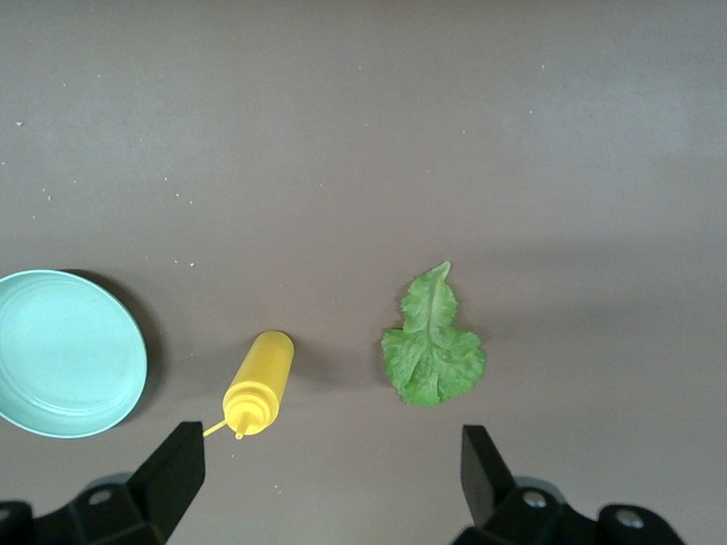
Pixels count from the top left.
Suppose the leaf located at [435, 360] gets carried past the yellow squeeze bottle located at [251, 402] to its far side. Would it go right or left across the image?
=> left
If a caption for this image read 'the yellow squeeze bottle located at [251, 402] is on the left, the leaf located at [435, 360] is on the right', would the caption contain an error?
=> no
